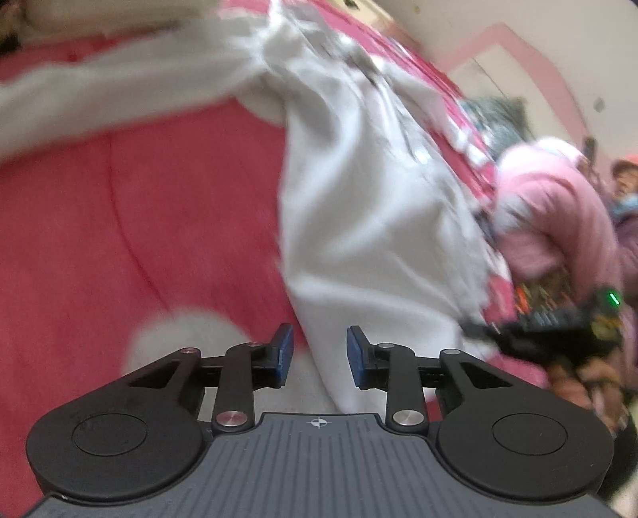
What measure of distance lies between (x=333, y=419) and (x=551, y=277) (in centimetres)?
55.4

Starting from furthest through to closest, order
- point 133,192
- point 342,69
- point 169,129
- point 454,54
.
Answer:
point 454,54, point 342,69, point 169,129, point 133,192

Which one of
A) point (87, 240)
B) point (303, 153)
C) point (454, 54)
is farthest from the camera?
point (454, 54)

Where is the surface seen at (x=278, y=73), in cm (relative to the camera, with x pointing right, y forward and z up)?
(-4.2, 23.2, 17.3)

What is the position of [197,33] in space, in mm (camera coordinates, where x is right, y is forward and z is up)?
(-123, 207, 223)

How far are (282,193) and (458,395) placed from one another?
0.570 feet

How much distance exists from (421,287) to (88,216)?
24.0 centimetres

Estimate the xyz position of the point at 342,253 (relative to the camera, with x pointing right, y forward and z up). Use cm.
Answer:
(1.3, 20.4, 0.7)

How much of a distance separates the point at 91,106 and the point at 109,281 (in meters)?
0.103

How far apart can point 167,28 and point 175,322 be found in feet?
0.900

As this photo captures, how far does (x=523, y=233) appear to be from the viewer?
46.0 cm

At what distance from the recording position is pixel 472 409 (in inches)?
2.39

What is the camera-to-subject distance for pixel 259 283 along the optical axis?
0.555 feet

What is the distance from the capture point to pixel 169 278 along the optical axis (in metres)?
0.137

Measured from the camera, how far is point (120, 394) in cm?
6.1

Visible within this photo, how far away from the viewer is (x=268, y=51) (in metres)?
0.243

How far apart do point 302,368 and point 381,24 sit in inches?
59.61

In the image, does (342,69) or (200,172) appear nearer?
(200,172)

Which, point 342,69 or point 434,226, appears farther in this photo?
point 342,69

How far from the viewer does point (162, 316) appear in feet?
0.420

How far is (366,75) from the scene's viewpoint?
45.1cm

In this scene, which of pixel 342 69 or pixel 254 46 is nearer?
pixel 254 46

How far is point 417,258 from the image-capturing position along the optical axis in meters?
0.255
